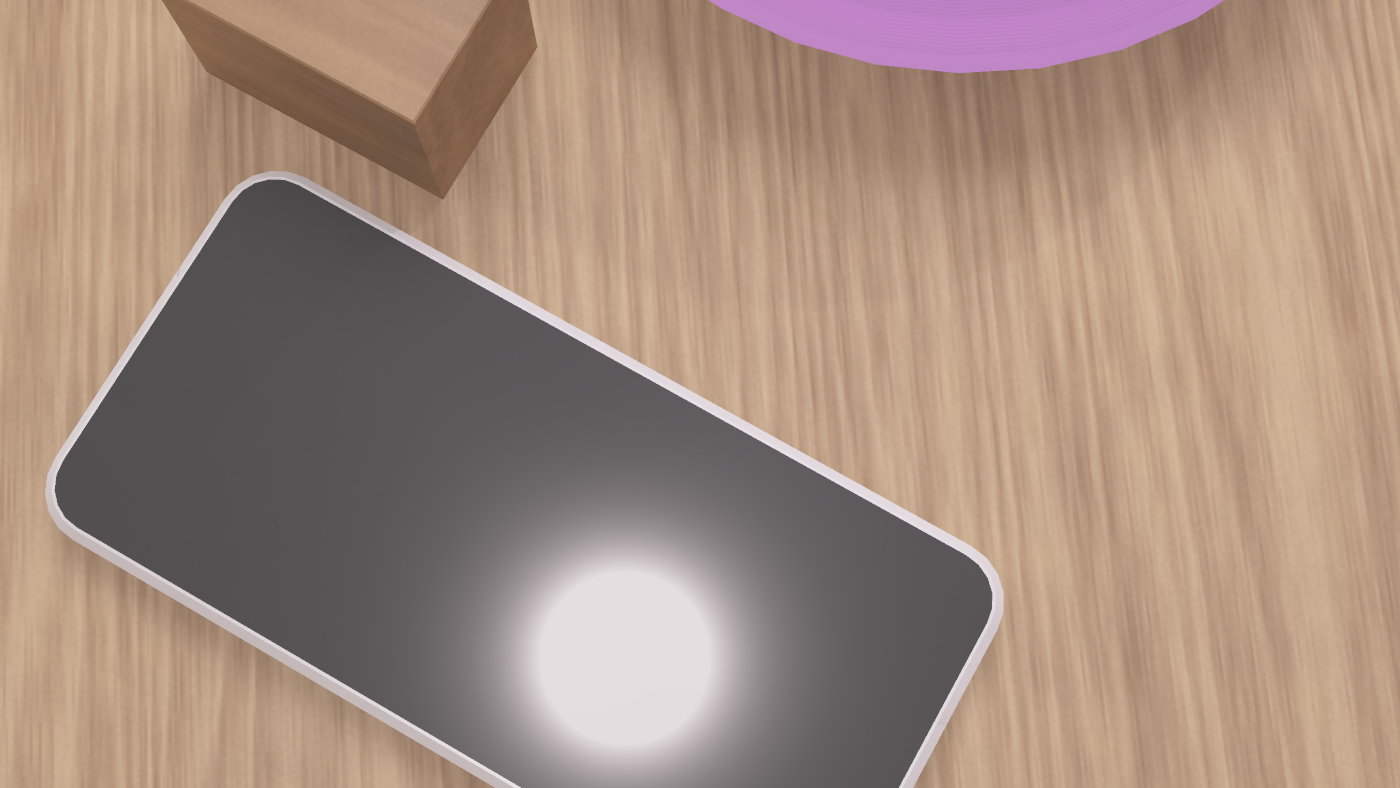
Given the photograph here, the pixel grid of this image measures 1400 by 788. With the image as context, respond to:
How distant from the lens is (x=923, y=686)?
30.9 cm

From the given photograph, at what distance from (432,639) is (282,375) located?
0.162ft

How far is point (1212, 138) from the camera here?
339 millimetres

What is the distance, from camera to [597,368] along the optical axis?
32.1cm

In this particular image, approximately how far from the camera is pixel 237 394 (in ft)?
1.050

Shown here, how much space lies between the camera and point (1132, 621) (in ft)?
1.050

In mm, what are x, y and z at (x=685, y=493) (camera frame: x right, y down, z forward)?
(-2, 16, 316)

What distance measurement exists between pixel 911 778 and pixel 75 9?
192 millimetres

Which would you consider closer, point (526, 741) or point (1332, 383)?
point (526, 741)

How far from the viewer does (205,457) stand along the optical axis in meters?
0.318

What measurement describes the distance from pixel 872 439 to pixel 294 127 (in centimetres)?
11.1

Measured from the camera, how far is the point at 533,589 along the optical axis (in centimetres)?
31.3

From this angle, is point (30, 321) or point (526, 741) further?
point (30, 321)

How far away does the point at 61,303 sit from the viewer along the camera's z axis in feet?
1.090

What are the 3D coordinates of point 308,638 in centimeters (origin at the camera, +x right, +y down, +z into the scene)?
(-6.1, 3.8, 31.1)

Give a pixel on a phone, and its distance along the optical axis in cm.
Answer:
(509, 524), 31.5 cm

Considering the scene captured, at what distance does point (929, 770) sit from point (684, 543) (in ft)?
0.173
